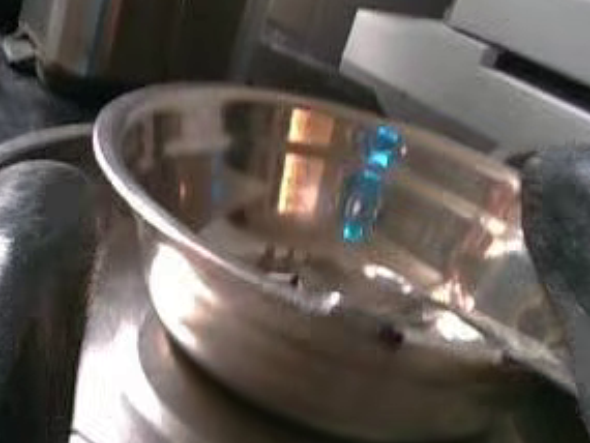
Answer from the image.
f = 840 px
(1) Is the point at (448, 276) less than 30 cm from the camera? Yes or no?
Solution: yes
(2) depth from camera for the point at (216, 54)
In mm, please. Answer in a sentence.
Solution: Along the camera's viewing axis, the point at (216, 54) is 376 mm out.
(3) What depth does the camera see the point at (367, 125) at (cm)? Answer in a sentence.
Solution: Relative to the camera, the point at (367, 125) sits at a depth of 25.4 cm.
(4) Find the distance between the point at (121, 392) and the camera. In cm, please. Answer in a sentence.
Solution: In camera coordinates, the point at (121, 392) has a depth of 18.5 cm.
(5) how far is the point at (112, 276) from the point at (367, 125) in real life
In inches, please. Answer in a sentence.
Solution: The point at (367, 125) and the point at (112, 276) sit about 3.6 in from each other.
